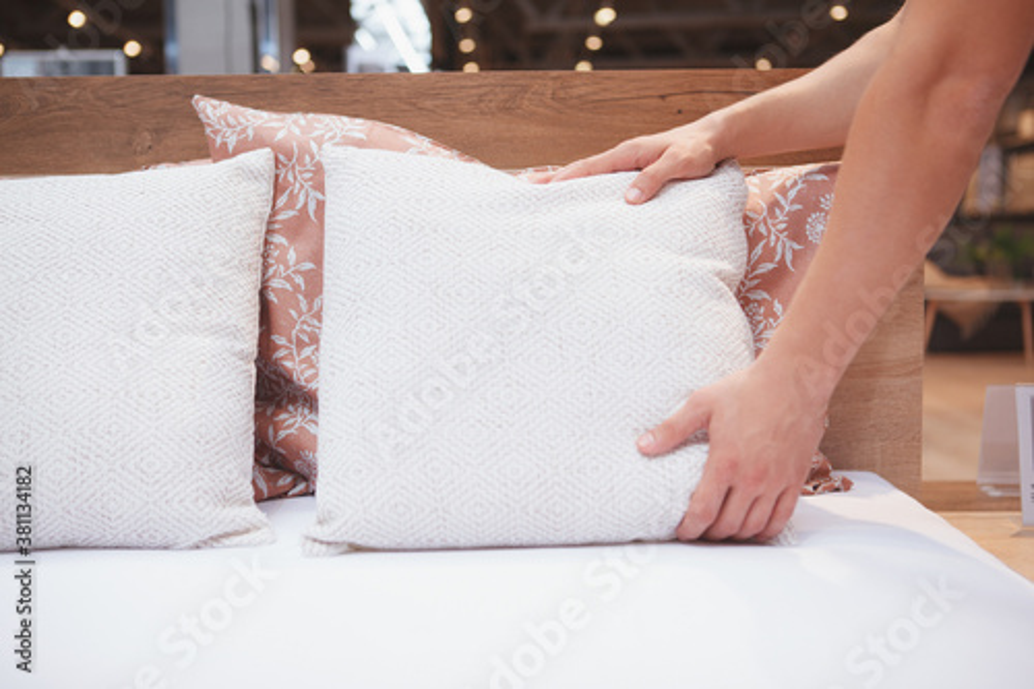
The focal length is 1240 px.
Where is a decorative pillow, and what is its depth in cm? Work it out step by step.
Location: (513, 352)
Edges: (323, 439), (745, 249)
Apparent size = √((745 − 323)² + (439 − 249)²) = 463 px
Actual size ≈ 46.3 cm
Distance from the camera = focal length × actual size ÷ apparent size = 1240 × 46.3 ÷ 463 = 124.0 cm
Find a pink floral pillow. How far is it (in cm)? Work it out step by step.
Location: (294, 274)
Edges: (282, 493), (302, 116)
Apparent size = √((302 − 282)² + (493 − 116)²) = 378 px
Actual size ≈ 43.6 cm
Distance from the camera = focal length × actual size ÷ apparent size = 1240 × 43.6 ÷ 378 = 143.0 cm
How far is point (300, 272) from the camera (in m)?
1.420
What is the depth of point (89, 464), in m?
1.219
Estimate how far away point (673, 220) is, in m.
1.322
